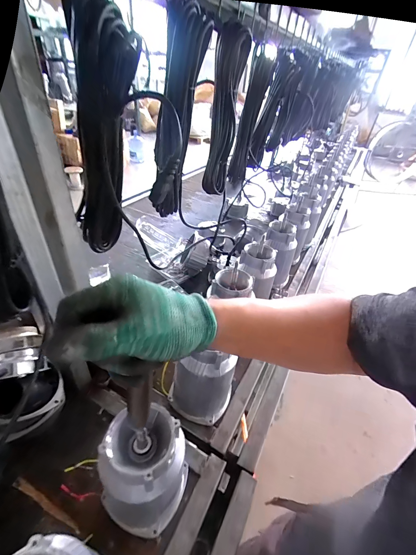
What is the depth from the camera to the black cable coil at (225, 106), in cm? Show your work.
Edge pixels: (238, 21), (207, 193)
Real size parallel to the image plane ≈ 42.7 cm
Size in the image = √((238 − 207)² + (193 − 21)²) = 175 px
Focal length ≈ 270 px
Depth = focal length × real size / size in the image = 270 × 42.7 / 175 = 65.9 cm
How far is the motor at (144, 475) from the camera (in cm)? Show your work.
Edge pixels: (126, 408), (140, 537)
Real size parallel to the image plane ≈ 20.1 cm
Size in the image = √((140 − 126)² + (537 − 408)²) = 130 px
Depth = focal length × real size / size in the image = 270 × 20.1 / 130 = 41.7 cm
